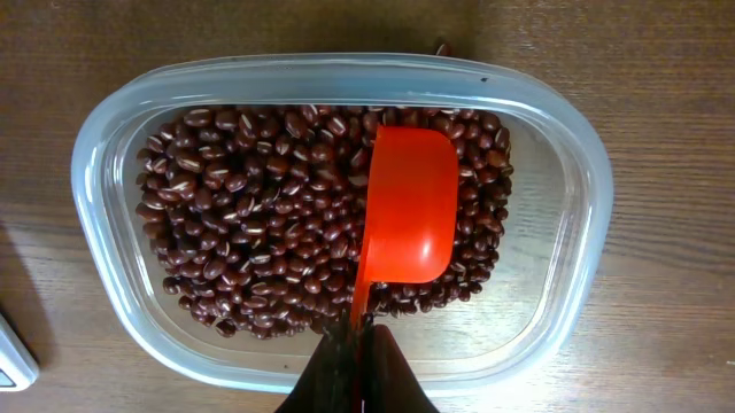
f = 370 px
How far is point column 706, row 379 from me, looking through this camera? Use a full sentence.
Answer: The distance between the lens and point column 706, row 379 is 23.2 centimetres.
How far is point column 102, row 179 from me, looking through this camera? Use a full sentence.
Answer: The distance between the lens and point column 102, row 179 is 11.3 centimetres.
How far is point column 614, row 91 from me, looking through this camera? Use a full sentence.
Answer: The distance between the lens and point column 614, row 91 is 16.2 centimetres.
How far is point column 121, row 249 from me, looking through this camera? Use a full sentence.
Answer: The distance between the lens and point column 121, row 249 is 12.4 centimetres.
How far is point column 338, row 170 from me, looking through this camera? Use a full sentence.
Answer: The distance between the lens and point column 338, row 170 is 13.0 centimetres.
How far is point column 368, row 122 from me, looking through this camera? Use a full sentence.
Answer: The distance between the lens and point column 368, row 122 is 12.6 centimetres.
